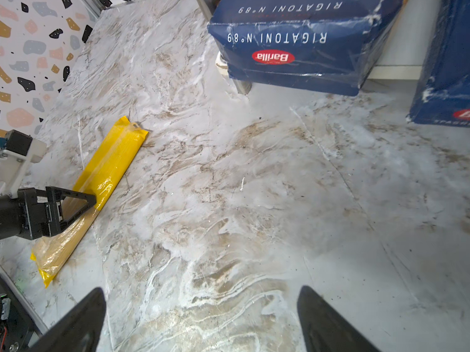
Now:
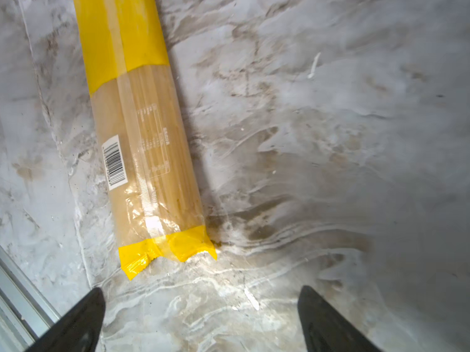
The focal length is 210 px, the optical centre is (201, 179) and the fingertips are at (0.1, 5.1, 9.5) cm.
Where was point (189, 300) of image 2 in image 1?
[183, 346]
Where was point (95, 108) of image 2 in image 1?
[123, 214]
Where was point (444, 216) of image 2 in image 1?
[319, 263]
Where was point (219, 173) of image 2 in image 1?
[198, 249]
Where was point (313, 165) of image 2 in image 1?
[248, 239]
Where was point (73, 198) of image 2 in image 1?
[105, 277]
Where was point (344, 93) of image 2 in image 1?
[258, 197]
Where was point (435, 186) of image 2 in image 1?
[311, 245]
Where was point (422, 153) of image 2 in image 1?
[301, 227]
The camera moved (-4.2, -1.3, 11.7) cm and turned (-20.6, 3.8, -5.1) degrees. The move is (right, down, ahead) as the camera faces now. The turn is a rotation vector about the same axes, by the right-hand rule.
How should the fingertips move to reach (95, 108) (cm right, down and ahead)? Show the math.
Same point in image 1: (123, 214)
Lens distortion: small, but non-square pixels can throw off triangulation
Depth ≈ 19.3 cm
Right of the camera ≈ -9.8 cm
Down from the camera ≈ -6.1 cm
Offset = (right, down, depth) - fingertips = (-9.8, -6.1, 19.3) - (0.1, 5.1, 9.5) = (-9.9, -11.2, 9.8) cm
Would the fingertips close on that exact spot? no
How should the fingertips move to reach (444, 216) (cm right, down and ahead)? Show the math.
Same point in image 1: (319, 263)
Lens distortion: small
Without the rotation = (319, 263) rotated by (20.6, -3.8, 5.1) degrees = (289, 190)
Shift in x = 289 - 444 = -155 px
Pixels from centre = 289 - 201 = 88 px
Depth = (focal length × move right - pixels from centre × move ahead) / shift = (210 × (-4.2) - 88 × 11.7) / (-155) = (-882 - 1029.6) / (-155) = -1911.6 / (-155) = 12.3 cm
Right of the camera = (x - centre x) × depth / focal length = (444 - 201) × 12.3 / 210 = 14.2 cm
Down from the camera = (y - centre y) × depth / focal length = (216 - 179) × 12.3 / 210 = 2.2 cm
Offset = (right, down, depth) - fingertips = (14.2, 2.2, 12.3) - (0.1, 5.1, 9.5) = (14.1, -2.9, 2.8) cm
Would the fingertips close on that exact spot? no
